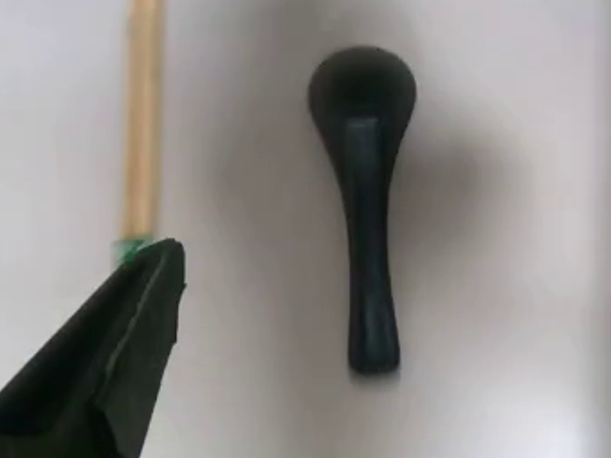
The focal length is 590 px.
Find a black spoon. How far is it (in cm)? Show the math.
Pixel: (368, 222)
Edge pixels: (362, 47), (362, 374)
Size in the image = 374 − 47 = 327 px
True size ≈ 15.2 cm
Depth = focal length × true size ÷ size in the image = 590 × 15.2 ÷ 327 = 27.4 cm
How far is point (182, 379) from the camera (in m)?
0.268
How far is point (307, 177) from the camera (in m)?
0.285
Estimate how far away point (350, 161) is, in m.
0.273
